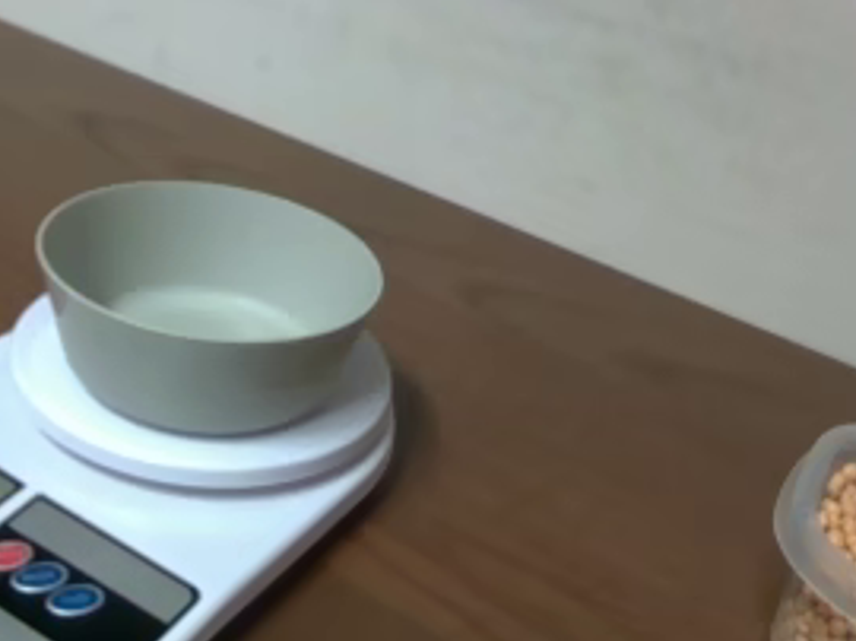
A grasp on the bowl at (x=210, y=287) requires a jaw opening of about 10.9cm.
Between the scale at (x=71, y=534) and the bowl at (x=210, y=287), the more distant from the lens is the bowl.
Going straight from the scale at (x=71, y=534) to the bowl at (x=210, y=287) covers 12.8cm.
